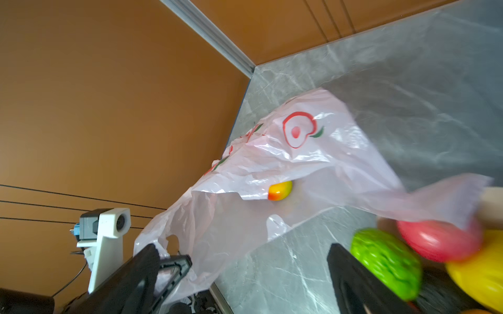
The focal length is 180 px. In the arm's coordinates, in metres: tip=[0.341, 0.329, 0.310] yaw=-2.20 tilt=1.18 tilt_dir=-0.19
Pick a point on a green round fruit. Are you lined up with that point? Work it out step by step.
Green round fruit: pixel (380, 251)
Where the gripper would land if lowered vertically: (380, 257)
Offset right in the image ≈ 0.024 m
Offset up in the image ≈ 0.004 m
Image right, in the arm's axes = (cos(yaw), sin(yaw)) = (cos(-2.20), sin(-2.20)) = (-0.589, -0.808)
Image up, in the arm's axes = (-sin(yaw), cos(yaw)) = (0.808, -0.589)
Move = offset right × image right + offset up × image up = 0.024 × (-0.589, -0.808) + 0.004 × (0.808, -0.589) = (-0.011, -0.022) m
Target = tip + move = (0.341, 0.329) + (-0.011, -0.022) = (0.330, 0.307) m
Length of the move = √((-0.011)² + (-0.022)²) = 0.025 m
Lined up (within 0.02 m)? 0.025 ≥ 0.02, so no
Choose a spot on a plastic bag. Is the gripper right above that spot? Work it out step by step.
Plastic bag: pixel (308, 145)
Where the gripper would land if lowered vertically: (380, 257)
Offset right in the image ≈ -0.009 m
Offset up in the image ≈ 0.127 m
Image right, in the arm's axes = (cos(yaw), sin(yaw)) = (cos(-2.20), sin(-2.20)) = (-0.589, -0.808)
Image up, in the arm's axes = (-sin(yaw), cos(yaw)) = (0.808, -0.589)
Move = offset right × image right + offset up × image up = -0.009 × (-0.589, -0.808) + 0.127 × (0.808, -0.589) = (0.108, -0.068) m
Target = tip + move = (0.341, 0.329) + (0.108, -0.068) = (0.449, 0.261) m
Length of the move = √(0.108² + (-0.068)²) = 0.128 m
Lined up (within 0.02 m)? 0.128 ≥ 0.02, so no
